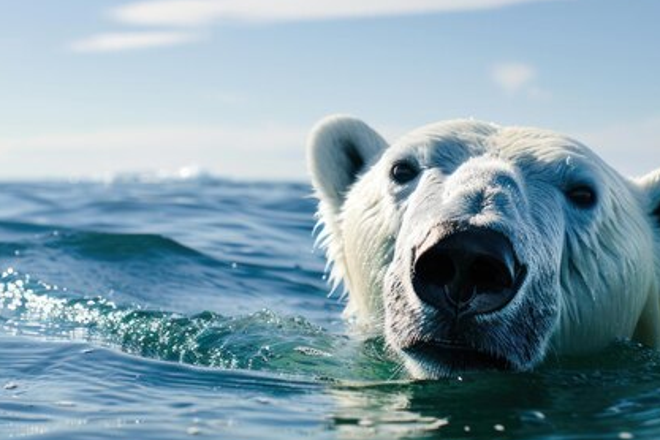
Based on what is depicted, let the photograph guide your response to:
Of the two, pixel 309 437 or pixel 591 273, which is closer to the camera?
pixel 309 437

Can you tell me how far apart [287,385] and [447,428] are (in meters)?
1.18

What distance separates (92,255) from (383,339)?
5343 millimetres

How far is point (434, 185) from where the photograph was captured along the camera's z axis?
438 centimetres

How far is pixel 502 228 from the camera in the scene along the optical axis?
356 cm

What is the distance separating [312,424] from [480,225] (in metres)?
0.91

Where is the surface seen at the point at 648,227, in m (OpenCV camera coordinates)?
(1.53, 0.03, 5.13)

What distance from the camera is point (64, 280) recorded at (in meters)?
8.52

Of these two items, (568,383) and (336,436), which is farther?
(568,383)

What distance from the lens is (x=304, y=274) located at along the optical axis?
33.5 ft

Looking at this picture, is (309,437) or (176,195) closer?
(309,437)

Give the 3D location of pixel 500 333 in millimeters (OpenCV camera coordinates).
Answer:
(607, 402, 3772)

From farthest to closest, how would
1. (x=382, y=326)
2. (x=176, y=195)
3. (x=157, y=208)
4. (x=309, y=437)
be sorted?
(x=176, y=195)
(x=157, y=208)
(x=382, y=326)
(x=309, y=437)

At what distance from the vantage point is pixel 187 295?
858 centimetres

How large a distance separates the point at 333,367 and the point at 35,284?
4007 mm

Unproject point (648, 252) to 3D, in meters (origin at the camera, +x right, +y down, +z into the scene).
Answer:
(1.49, 0.15, 4.98)

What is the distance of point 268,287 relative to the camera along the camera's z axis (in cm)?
944

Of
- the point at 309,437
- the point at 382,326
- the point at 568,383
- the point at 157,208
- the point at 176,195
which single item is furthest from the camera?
the point at 176,195

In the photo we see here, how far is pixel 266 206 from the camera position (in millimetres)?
18365

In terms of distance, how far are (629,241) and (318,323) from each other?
2.84 meters

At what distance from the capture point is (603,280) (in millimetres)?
4633

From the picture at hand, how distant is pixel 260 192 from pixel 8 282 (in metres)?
18.2

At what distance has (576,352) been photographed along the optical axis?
465 cm
